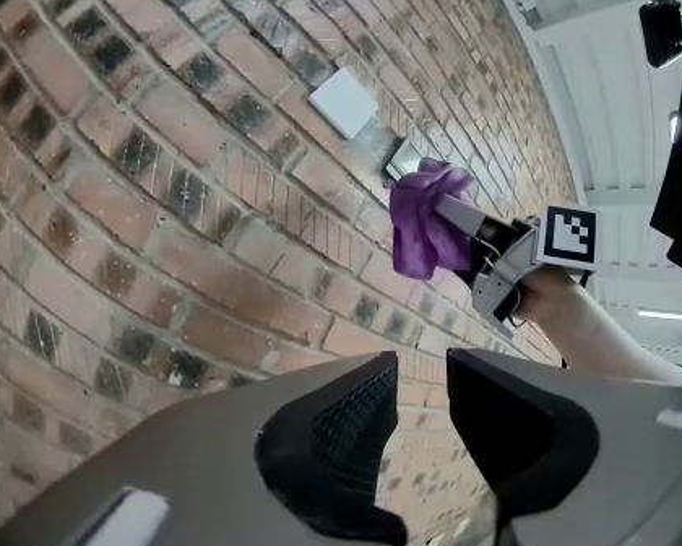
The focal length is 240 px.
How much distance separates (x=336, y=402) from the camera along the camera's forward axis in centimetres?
7.7

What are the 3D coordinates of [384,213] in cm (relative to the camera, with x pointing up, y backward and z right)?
(9.8, -39.8, 7.0)

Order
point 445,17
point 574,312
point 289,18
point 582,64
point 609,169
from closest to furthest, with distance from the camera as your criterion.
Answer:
point 574,312 → point 289,18 → point 445,17 → point 582,64 → point 609,169

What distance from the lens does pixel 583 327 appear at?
0.17m

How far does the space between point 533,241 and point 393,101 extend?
0.35 m

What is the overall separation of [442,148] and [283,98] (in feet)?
1.09

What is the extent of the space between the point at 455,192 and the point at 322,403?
0.27m

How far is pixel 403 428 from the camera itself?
1.663ft

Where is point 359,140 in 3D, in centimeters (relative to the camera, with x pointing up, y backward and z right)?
(20.8, -35.2, 2.2)

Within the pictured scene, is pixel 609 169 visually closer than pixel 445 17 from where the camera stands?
No

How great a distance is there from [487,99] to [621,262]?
275.0cm

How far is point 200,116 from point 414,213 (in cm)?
29.0

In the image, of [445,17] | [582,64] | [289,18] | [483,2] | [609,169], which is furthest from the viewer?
[609,169]

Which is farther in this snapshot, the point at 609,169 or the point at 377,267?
the point at 609,169

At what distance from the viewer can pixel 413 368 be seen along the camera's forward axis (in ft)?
1.61

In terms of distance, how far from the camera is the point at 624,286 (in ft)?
5.41

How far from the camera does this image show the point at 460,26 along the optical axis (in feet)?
1.30

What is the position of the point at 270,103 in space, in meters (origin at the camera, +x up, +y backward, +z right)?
(0.218, -0.285, -0.107)

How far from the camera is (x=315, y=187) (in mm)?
339

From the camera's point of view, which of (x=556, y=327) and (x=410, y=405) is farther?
(x=410, y=405)

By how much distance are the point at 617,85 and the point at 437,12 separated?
1.38m

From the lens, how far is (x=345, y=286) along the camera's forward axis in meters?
0.39

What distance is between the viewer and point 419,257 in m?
0.27
